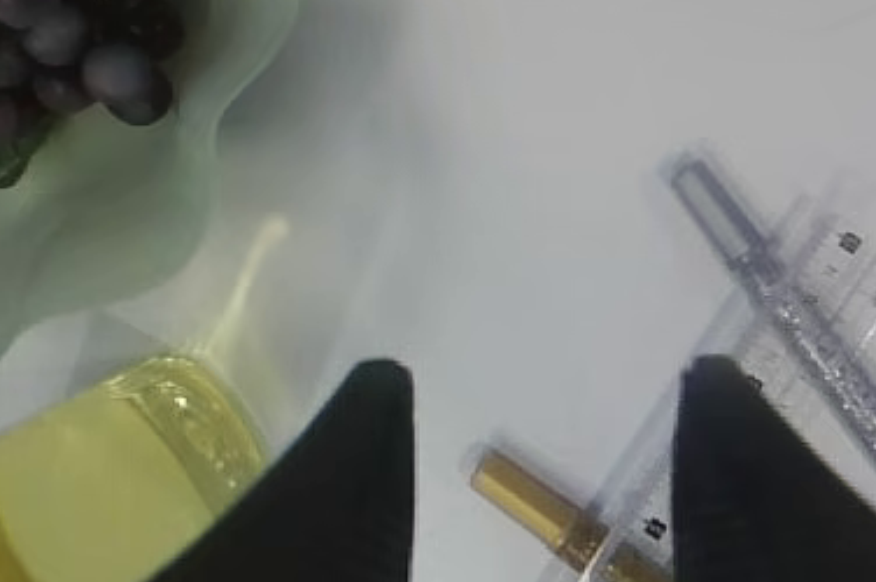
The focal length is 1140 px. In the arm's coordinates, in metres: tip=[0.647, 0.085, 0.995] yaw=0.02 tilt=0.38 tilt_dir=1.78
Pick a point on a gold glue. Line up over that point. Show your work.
Gold glue: pixel (581, 531)
Going straight down, the gripper lands at: (587, 250)
Offset right in the image ~ -0.002 m
Offset up in the image ~ -0.082 m
Image right, in the arm's axes = (cos(yaw), sin(yaw)) = (cos(0.02), sin(0.02)) = (1.000, 0.020)
Image up, in the arm's axes = (-sin(yaw), cos(yaw)) = (-0.020, 1.000)
Move = offset right * image right + offset up * image up = -0.002 * (1.000, 0.020) + (-0.082) * (-0.020, 1.000) = (0.000, -0.082) m
Goal = tip + move = (0.647, 0.085) + (0.000, -0.082) = (0.647, 0.003) m
Length of the move = sqrt(0.000**2 + (-0.082)**2) = 0.082 m
Lined up before moving (within 0.02 m)? 0.082 >= 0.02, so no
